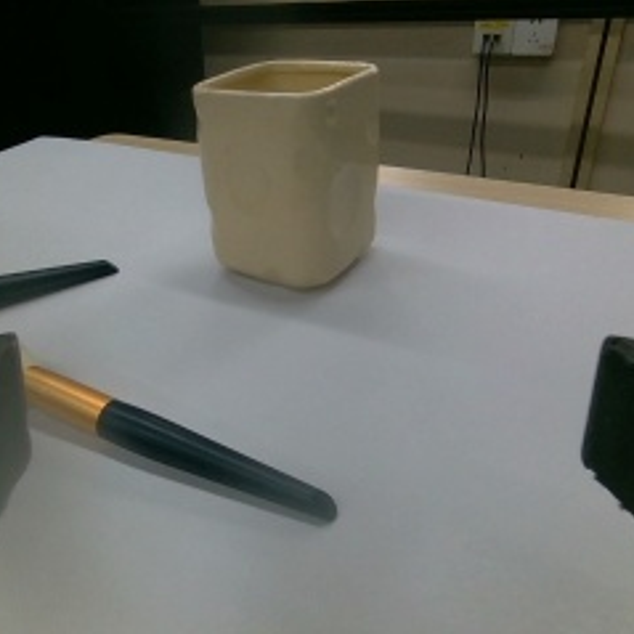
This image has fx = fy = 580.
- What does the cup at (287, 110) measure across (cm)?
- 9.5 cm.
- Work out how long the cup at (287, 110) is. Give it in cm.
- 13.5 cm.
- What is the distance between the camera and the cup at (287, 110) (cm)?
- 26.8 cm.
